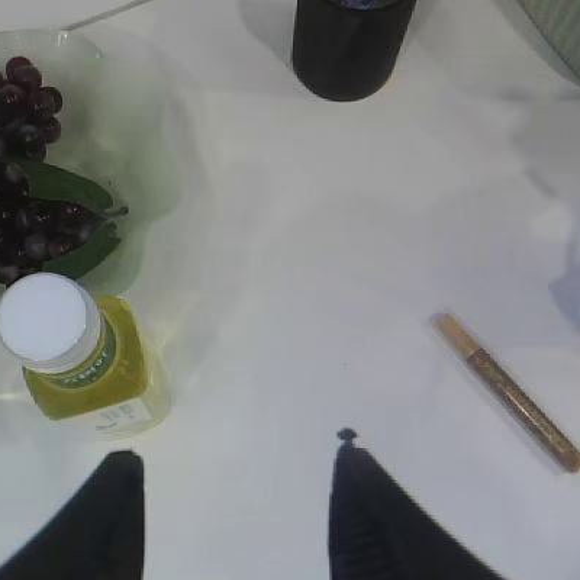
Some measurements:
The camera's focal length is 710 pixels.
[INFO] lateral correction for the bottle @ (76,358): Left
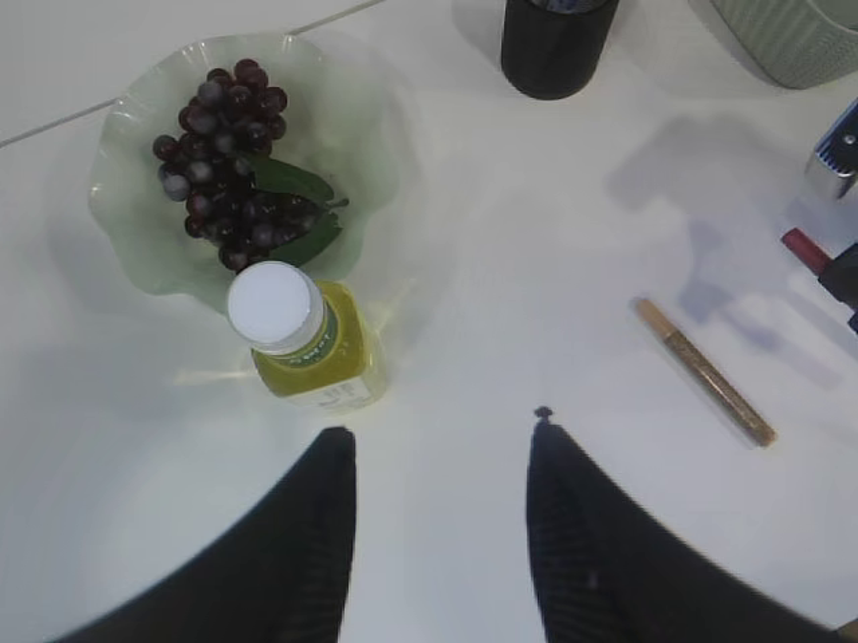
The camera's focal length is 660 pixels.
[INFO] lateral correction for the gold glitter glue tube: Right
